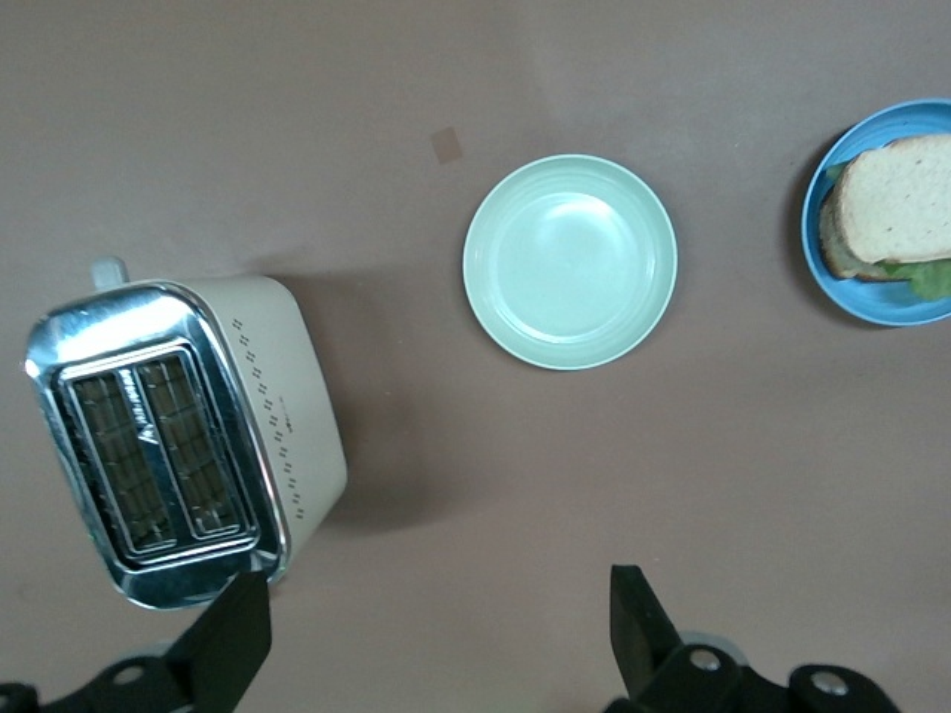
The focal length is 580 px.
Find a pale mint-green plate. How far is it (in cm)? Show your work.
Pixel: (569, 256)
Edges: (570, 155), (570, 369)
Size in pixels = 369 - 155 = 214 px
Actual size ≈ 20.0 cm
Depth = focal length · actual size / size in pixels = 580 · 20.0 / 214 = 54.2 cm
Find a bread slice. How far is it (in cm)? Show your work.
Pixel: (889, 196)
Edges: (888, 146), (888, 260)
Size in pixels = 260 - 146 = 114 px
Actual size ≈ 9.6 cm
Depth = focal length · actual size / size in pixels = 580 · 9.6 / 114 = 48.8 cm
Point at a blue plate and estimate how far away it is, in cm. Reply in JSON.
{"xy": [883, 303], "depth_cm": 54.0}
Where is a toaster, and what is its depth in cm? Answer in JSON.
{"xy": [186, 409], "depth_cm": 44.1}
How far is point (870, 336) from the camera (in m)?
0.557
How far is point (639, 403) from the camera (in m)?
0.580
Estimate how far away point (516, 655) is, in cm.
63.7
